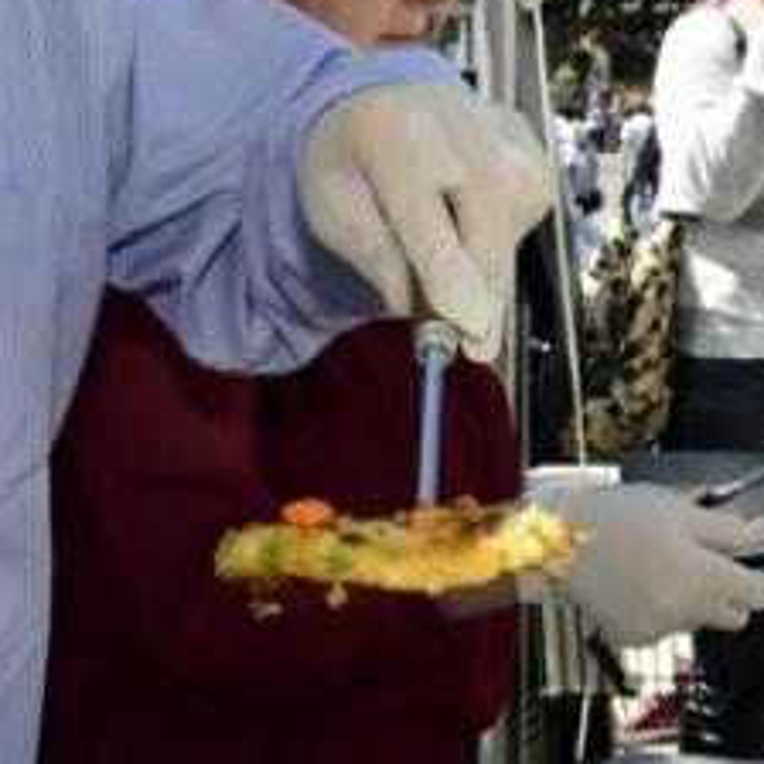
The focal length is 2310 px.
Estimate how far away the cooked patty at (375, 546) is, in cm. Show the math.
Edges: (214, 553), (574, 548)
Real size: about 26.9 cm
Size in the image = sqrt((574 - 214)^2 + (553 - 548)^2) = 360 px
Depth = focal length * real size / size in the image = 2310 * 26.9 / 360 = 172.6 cm
